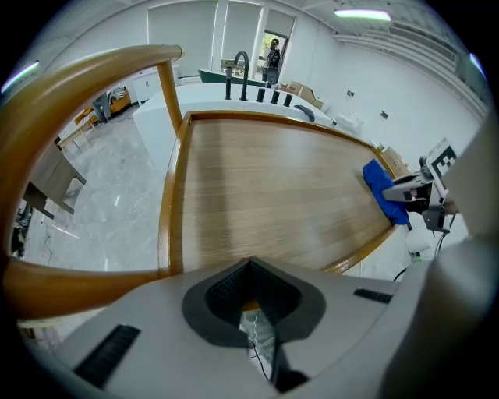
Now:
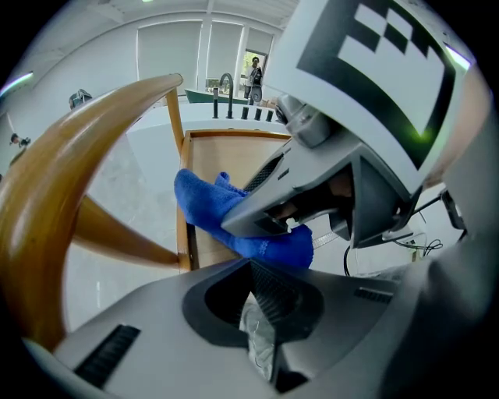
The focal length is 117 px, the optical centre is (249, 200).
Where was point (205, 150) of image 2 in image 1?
[207, 136]
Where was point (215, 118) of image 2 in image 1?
[227, 99]
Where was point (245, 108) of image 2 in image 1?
[261, 90]
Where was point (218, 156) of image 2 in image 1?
[222, 143]
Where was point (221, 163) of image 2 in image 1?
[223, 152]
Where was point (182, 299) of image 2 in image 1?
on the gripper
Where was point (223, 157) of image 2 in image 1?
[227, 144]
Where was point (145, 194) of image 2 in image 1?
[153, 176]
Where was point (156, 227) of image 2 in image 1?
hidden
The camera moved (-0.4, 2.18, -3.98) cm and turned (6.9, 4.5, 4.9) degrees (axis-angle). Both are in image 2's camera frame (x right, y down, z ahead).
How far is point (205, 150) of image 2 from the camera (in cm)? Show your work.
Match in image 1: (207, 136)
Lens distortion: too large to triangulate
Estimated depth ≈ 22.4 cm
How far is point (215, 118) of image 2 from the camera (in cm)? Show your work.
Match in image 1: (227, 99)
Lens distortion: too large to triangulate
Estimated depth ≈ 66.4 cm
